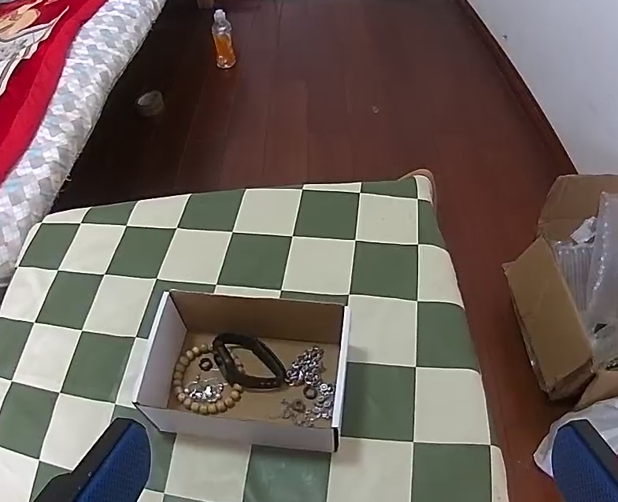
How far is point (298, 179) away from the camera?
4.419ft

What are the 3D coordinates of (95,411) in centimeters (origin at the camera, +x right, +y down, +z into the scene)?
(-23.1, 16.6, 46.2)

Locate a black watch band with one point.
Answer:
(248, 360)

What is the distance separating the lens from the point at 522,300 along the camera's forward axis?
92.6 cm

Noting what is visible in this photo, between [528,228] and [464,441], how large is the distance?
3.018 ft

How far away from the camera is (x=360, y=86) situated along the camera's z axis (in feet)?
5.39

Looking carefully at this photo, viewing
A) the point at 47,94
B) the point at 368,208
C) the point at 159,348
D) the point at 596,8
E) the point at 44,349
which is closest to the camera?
the point at 159,348

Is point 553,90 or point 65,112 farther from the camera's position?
point 553,90

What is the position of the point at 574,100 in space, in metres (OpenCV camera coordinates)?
(0.740, -0.443, 1.185)

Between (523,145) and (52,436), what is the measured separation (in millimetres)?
1470

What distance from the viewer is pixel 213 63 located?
1.81 m

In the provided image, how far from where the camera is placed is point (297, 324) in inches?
19.02

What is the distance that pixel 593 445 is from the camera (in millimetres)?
85

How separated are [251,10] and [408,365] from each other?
213.8 centimetres

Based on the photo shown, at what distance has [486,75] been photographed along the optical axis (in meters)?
1.70

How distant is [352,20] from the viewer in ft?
6.63

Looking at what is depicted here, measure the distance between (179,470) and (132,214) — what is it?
1.184 feet

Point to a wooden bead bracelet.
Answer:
[189,372]

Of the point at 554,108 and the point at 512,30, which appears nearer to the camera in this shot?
the point at 554,108
